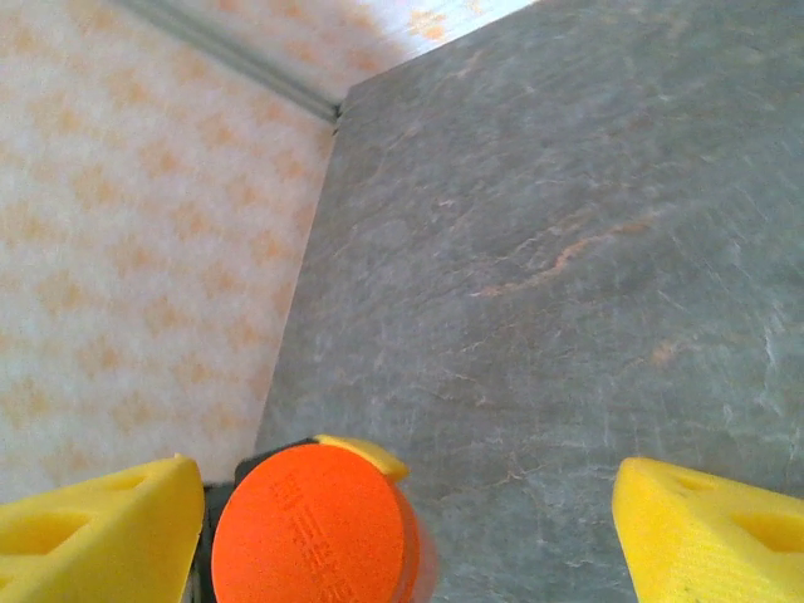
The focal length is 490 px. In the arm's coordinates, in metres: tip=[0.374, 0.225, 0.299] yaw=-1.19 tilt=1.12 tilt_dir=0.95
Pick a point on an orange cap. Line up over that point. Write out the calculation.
Orange cap: pixel (317, 528)
Going straight down, the gripper lands at: (791, 497)
Gap right in the image: about -0.042 m
Gap up in the image: about -0.009 m
Image right, in the arm's axes = (cos(yaw), sin(yaw)) = (cos(-1.19), sin(-1.19)) = (0.372, -0.928)
Image up, in the arm's axes = (-sin(yaw), cos(yaw)) = (0.928, 0.372)
Move = gap right * image right + gap up * image up = -0.042 * (0.372, -0.928) + (-0.009) * (0.928, 0.372) = (-0.024, 0.036) m
Target = tip + move = (0.374, 0.225) + (-0.024, 0.036) = (0.350, 0.261) m
Length of the move = sqrt((-0.024)^2 + 0.036^2) = 0.043 m
Lined up to begin with (within 0.02 m)? 0.043 >= 0.02, so no
